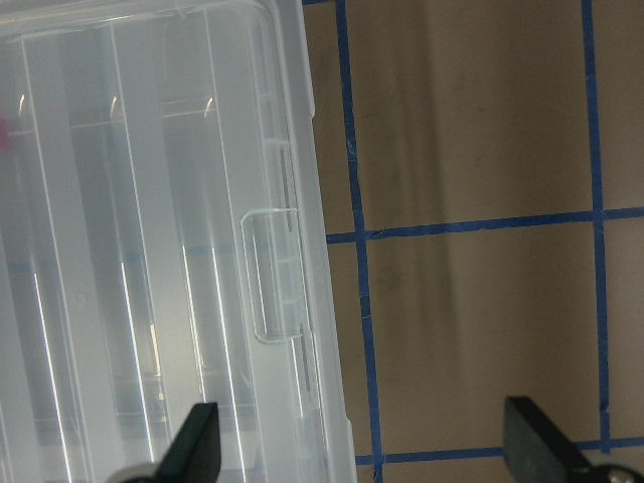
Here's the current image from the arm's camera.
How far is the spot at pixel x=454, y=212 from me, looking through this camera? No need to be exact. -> 47 cm
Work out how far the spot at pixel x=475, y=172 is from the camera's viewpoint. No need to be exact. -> 47 cm
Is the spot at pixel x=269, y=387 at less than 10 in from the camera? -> No
